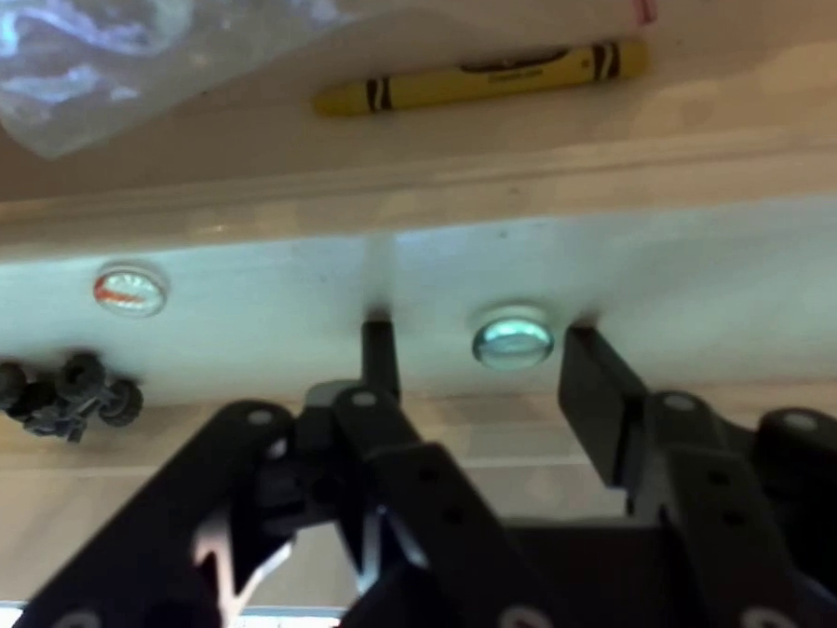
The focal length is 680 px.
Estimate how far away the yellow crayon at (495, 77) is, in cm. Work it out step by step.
Actual size ≈ 9.1 cm
Opposite edges: (311, 104), (648, 55)
Size in pixels = √((648 - 311)² + (104 - 55)²) = 341 px
Distance = focal length · actual size / size in pixels = 680 · 9.1 / 341 = 18.1 cm
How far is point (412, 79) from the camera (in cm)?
18.7
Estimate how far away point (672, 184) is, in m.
0.129
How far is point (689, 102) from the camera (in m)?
0.177
